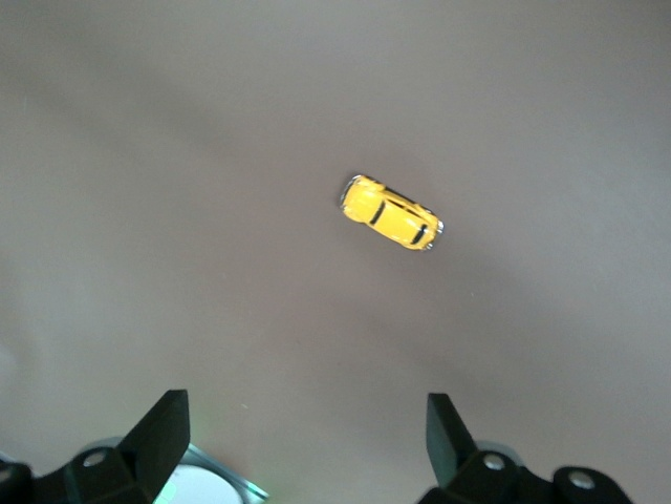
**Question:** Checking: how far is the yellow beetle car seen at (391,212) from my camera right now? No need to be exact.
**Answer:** approx. 42 cm

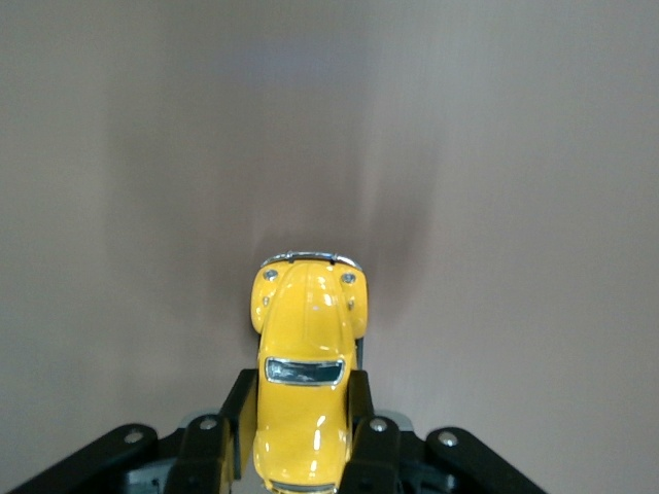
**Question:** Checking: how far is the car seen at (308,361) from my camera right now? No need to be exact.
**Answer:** approx. 14 cm

